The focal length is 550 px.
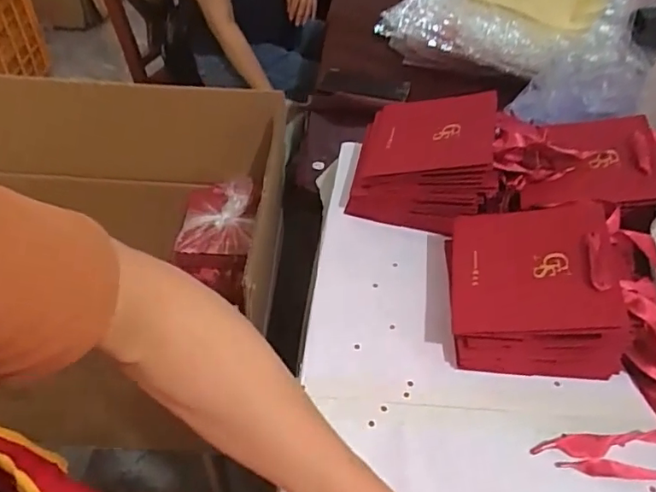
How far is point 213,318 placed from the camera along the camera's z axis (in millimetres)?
313

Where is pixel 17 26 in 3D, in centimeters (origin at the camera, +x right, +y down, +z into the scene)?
(-136.2, -96.5, 241.0)

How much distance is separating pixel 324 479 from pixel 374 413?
0.180m

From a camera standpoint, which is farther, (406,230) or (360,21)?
(360,21)

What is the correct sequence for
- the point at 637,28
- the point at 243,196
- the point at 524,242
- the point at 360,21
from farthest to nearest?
the point at 360,21
the point at 637,28
the point at 243,196
the point at 524,242

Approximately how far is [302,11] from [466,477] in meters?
1.460

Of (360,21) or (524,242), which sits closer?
(524,242)

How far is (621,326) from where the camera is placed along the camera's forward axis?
0.453 metres

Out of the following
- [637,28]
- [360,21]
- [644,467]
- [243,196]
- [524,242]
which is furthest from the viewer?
[360,21]

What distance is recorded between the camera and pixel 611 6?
1.143 metres

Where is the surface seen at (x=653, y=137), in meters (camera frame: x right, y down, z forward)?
(0.343, -0.114, 0.578)

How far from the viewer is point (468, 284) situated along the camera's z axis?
50.6 cm

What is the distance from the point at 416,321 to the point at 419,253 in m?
0.088

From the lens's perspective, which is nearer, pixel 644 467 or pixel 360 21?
pixel 644 467

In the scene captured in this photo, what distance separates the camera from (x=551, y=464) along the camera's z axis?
1.471 ft

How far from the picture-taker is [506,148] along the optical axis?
57.9cm

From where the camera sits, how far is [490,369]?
1.644 ft

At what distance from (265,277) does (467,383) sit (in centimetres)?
45.3

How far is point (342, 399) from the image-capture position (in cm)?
48.7

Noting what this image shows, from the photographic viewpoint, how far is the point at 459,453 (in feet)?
1.485

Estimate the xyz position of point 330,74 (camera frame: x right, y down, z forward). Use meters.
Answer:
(0.006, -0.356, 1.142)

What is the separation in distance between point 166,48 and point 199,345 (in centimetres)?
153.4

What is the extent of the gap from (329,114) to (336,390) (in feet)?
1.878
